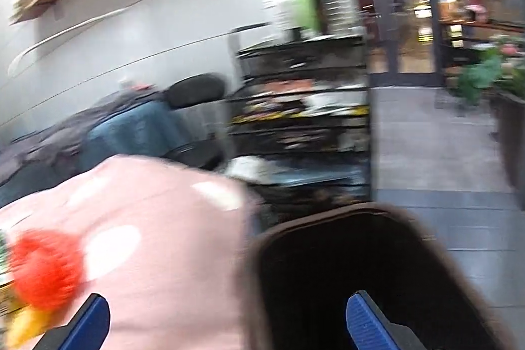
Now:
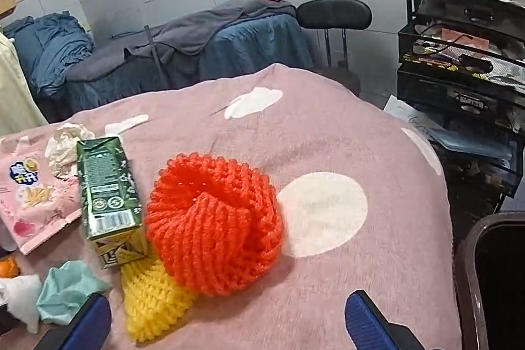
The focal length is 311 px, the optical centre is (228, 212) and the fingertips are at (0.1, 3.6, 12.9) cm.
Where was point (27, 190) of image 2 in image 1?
out of view
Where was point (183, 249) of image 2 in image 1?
[26, 286]
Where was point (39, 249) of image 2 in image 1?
out of view
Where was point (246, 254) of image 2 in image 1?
[57, 283]
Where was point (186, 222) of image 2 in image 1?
[26, 270]
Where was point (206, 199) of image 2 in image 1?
[33, 254]
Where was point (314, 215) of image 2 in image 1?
[104, 255]
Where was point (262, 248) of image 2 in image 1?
[64, 276]
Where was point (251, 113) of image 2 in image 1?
[84, 199]
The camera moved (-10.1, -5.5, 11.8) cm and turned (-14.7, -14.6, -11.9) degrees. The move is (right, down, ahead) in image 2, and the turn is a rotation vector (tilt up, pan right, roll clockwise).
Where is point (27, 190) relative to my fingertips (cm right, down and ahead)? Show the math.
Match in image 1: out of view, so can't triangulate
Depth ≈ 26.7 cm
Right of the camera ≈ -20.4 cm
Down from the camera ≈ -2.3 cm
From the fingertips = (right, down, depth) − fingertips = (-20.4, -2.3, 26.7) − (0.1, 3.6, 12.9) = (-20.5, -5.9, 13.8) cm
If I closed now, would that point be between the fingertips? no
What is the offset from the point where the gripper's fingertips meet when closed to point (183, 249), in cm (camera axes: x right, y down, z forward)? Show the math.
Match in image 1: (26, 286)
Lens distortion: too large to triangulate
Depth ≈ 17.0 cm
Right of the camera = (x − centre x) × depth ÷ focal length = (183 − 228) × 17.0 ÷ 311 = -2.5 cm
Down from the camera = (y − centre y) × depth ÷ focal length = (249 − 212) × 17.0 ÷ 311 = 2.0 cm
From the fingertips = (right, down, depth) − fingertips = (-2.5, 2.0, 17.0) − (0.1, 3.6, 12.9) = (-2.6, -1.6, 4.1) cm
If I closed now, would that point be between the fingertips? no
